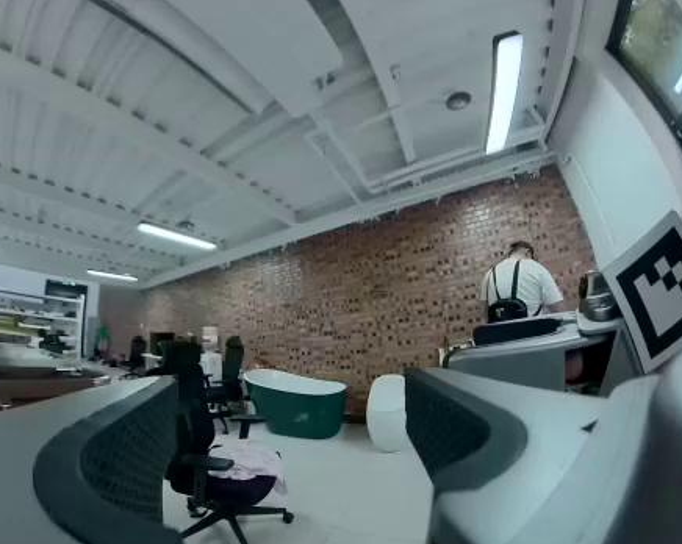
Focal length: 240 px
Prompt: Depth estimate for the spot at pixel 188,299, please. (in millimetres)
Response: I'd estimate 4200 mm.

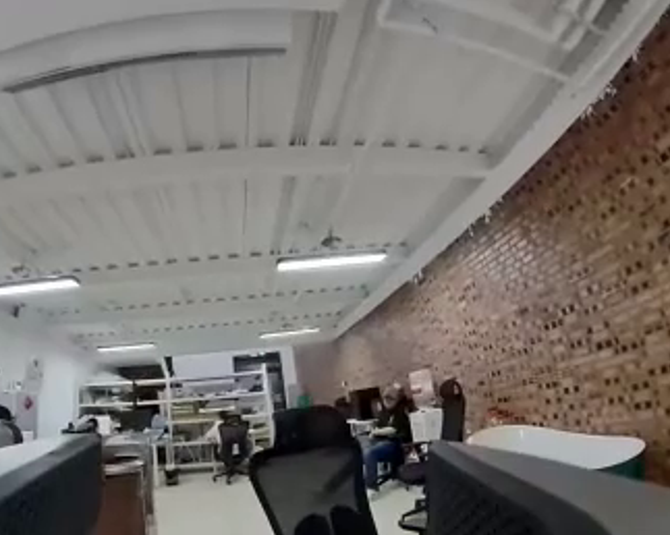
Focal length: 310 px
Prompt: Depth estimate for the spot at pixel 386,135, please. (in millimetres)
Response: I'd estimate 2359 mm.

